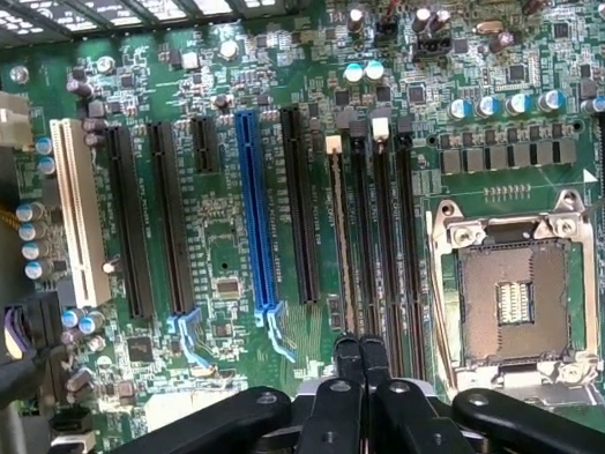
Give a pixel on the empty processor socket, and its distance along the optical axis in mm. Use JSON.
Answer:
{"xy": [514, 299], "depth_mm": 209}

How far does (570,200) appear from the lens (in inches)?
8.06

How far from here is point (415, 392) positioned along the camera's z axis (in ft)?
0.364

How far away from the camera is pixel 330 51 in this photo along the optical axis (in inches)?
8.06

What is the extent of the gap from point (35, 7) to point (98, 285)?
11.8 centimetres

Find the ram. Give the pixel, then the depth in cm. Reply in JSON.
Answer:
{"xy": [338, 242], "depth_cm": 21.2}

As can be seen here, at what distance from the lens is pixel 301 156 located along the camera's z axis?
0.204 metres

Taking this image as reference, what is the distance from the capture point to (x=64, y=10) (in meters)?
0.186

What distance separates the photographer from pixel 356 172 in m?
0.205

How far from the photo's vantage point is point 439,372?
21.5 centimetres

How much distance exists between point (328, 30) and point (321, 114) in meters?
0.038

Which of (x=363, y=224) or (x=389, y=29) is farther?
(x=363, y=224)

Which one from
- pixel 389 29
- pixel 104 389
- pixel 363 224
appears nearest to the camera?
pixel 389 29

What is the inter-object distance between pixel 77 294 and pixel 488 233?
19.0 centimetres

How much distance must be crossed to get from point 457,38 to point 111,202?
177mm

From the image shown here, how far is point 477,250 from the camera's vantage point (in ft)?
0.677

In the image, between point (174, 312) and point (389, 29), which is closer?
point (389, 29)

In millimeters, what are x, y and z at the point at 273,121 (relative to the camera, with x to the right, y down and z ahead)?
(-13, -49, 210)

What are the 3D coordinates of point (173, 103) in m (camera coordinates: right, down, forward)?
(-0.060, -0.057, 0.213)
